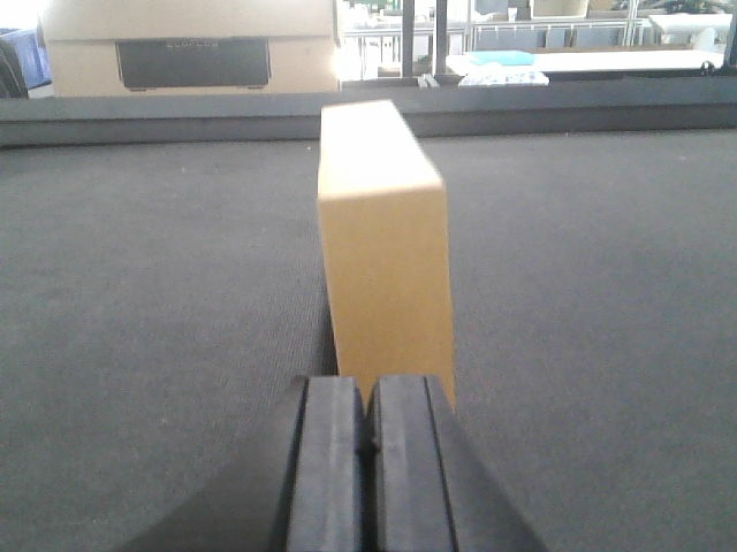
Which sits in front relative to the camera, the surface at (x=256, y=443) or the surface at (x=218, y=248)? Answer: the surface at (x=256, y=443)
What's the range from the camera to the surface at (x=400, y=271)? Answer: 231 mm
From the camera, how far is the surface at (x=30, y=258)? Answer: 553 mm
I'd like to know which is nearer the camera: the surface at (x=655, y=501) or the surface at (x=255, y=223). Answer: the surface at (x=655, y=501)
